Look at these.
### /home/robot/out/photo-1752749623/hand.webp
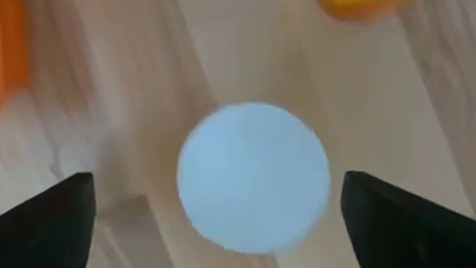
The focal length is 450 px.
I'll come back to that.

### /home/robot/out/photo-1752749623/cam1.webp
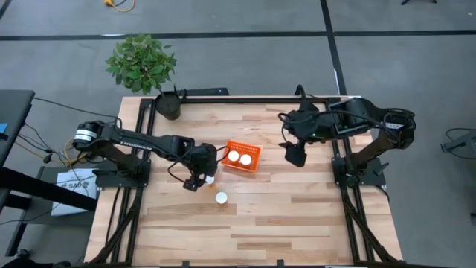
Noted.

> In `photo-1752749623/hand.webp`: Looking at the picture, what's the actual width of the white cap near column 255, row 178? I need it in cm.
4.5 centimeters
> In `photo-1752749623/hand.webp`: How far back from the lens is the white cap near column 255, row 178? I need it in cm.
13.1 centimeters
